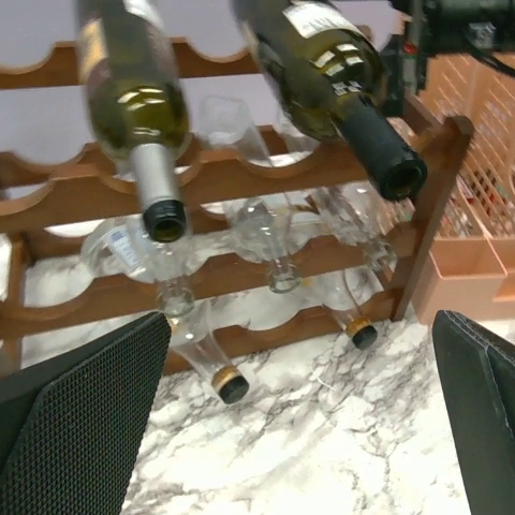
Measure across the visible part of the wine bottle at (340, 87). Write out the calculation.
Physical size ≈ 6.8 cm
Edge pixels: (289, 117), (381, 64)
Size in pixels = sqrt((381 - 289)^2 + (117 - 64)^2) = 106 px
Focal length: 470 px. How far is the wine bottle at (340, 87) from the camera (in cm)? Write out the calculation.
Depth = focal length * physical size / size in pixels = 470 * 6.8 / 106 = 30.2 cm
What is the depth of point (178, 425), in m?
0.457
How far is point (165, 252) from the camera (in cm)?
40.2
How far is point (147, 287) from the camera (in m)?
0.391
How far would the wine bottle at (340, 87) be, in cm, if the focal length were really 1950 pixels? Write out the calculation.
Depth = focal length * physical size / size in pixels = 1950 * 6.8 / 106 = 125.1 cm
